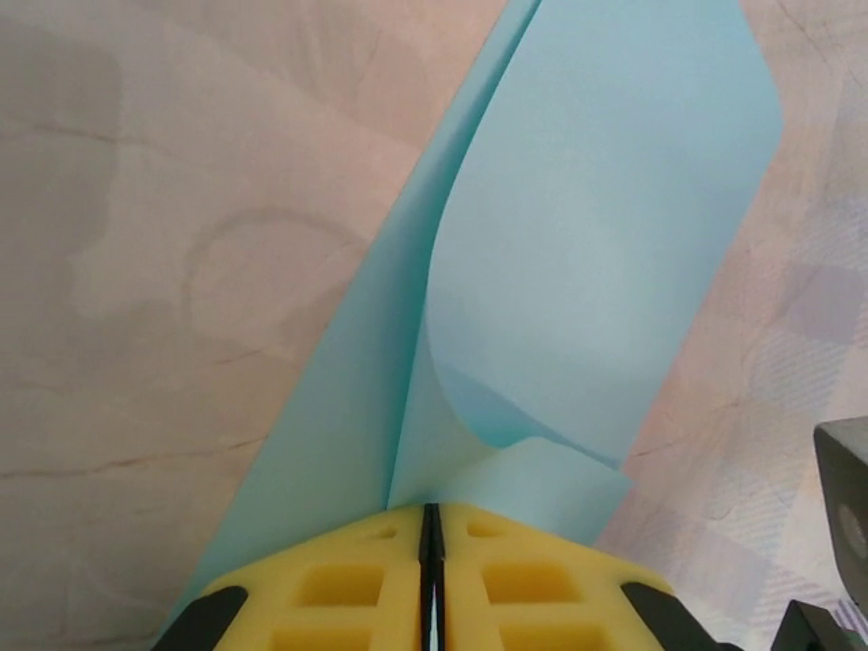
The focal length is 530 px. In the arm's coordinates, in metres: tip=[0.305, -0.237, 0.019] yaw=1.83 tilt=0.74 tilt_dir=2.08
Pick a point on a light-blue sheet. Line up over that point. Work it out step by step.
Light-blue sheet: pixel (609, 231)
Where the gripper would land: (423, 523)
Error right in the picture ~ 0.048 m
Error up in the picture ~ 0.048 m
Picture right, in the arm's axes = (cos(yaw), sin(yaw)) = (cos(1.83), sin(1.83)) = (-0.256, 0.967)
Picture up, in the arm's axes = (-sin(yaw), cos(yaw)) = (-0.967, -0.256)
Move = error right * picture right + error up * picture up = 0.048 * (-0.256, 0.967) + 0.048 * (-0.967, -0.256) = (-0.059, 0.034) m
Target = tip + move = (0.305, -0.237) + (-0.059, 0.034) = (0.246, -0.203) m
Length of the move = sqrt((-0.059)**2 + 0.034**2) = 0.068 m
Lined up before the move (within 0.02 m)? 0.068 >= 0.02, so no
